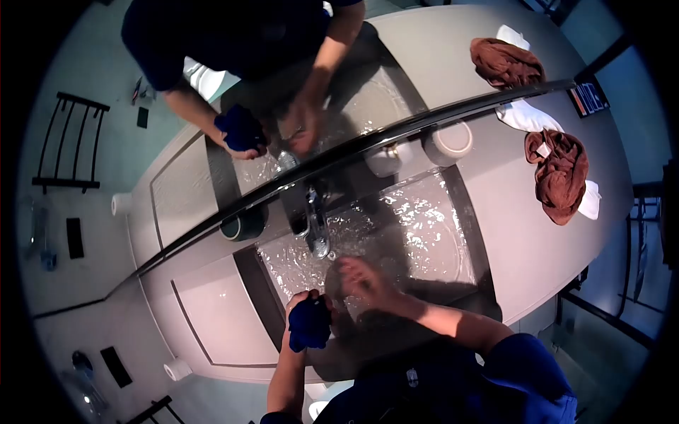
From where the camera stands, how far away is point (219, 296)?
1.737 ft

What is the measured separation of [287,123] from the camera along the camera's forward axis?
16.57 inches

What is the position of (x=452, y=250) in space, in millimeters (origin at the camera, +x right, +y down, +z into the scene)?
(293, 102, 549)

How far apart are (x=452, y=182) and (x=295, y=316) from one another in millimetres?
469

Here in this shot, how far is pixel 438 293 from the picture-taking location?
57.3 cm

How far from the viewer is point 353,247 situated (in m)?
0.596

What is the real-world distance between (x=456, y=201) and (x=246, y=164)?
63.8 centimetres

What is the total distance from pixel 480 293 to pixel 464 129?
0.445 meters

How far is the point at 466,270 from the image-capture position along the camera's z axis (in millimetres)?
544

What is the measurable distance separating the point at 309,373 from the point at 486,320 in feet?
1.493

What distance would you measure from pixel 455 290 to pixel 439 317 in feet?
0.836

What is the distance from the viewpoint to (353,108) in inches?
23.00

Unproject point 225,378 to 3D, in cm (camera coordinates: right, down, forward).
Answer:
(-45.4, 61.8, 54.3)

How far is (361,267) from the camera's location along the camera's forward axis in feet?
1.417

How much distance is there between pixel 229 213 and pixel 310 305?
0.276 metres

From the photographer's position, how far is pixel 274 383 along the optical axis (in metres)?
0.323

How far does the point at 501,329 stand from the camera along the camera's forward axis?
0.271 meters

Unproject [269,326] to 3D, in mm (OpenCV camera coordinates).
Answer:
(-266, 389, 648)
